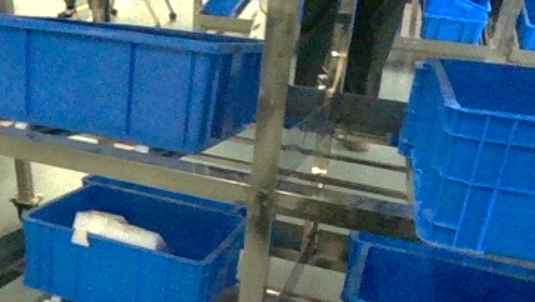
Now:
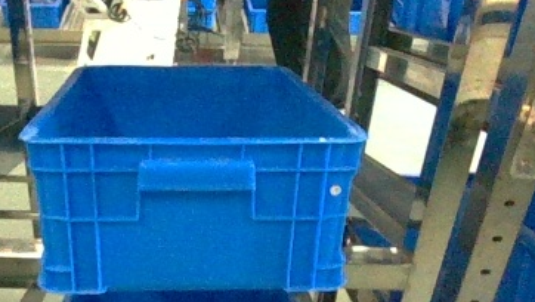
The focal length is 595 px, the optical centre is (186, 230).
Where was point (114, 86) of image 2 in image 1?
[467, 80]
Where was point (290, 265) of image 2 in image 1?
out of view
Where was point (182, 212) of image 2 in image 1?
out of view
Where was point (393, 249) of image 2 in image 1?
out of view
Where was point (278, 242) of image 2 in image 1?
out of view
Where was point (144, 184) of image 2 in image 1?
out of view
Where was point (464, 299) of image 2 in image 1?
out of view
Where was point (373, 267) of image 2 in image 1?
out of view
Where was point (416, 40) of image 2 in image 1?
out of view
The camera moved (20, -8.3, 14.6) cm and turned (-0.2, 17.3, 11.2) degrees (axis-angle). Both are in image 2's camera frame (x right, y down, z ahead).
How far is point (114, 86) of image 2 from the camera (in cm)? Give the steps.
Match in image 1: (467, 80)
Lens distortion: small
With the camera's turn undone = (467, 80) rotated by (0.2, -17.3, -11.2) degrees = (240, 59)
Disparity in x = 240 − 114 = 126 px
Pixels from centre = 240 − 186 = 54 px
Depth = (focal length × move right − pixels from centre × move ahead) ÷ disparity = (595 × 20 − 54 × 14.6) ÷ 126 = (11900 − 788.4) ÷ 126 = 11111.6 ÷ 126 = 88.2 cm
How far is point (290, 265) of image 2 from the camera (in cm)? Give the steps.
Match in image 1: out of view, so can't triangulate
Depth by eye ≈ 59.1 cm
